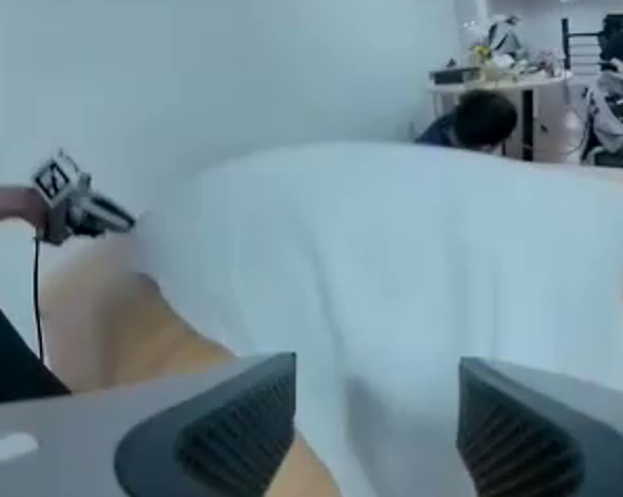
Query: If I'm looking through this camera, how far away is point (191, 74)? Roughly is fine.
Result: Point (191, 74) sits about 128 cm away.
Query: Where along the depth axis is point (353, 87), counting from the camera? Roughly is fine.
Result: I'd say 203 cm.
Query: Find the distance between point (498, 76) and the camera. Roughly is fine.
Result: Close to 150 cm.
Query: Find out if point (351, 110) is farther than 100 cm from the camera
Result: Yes.
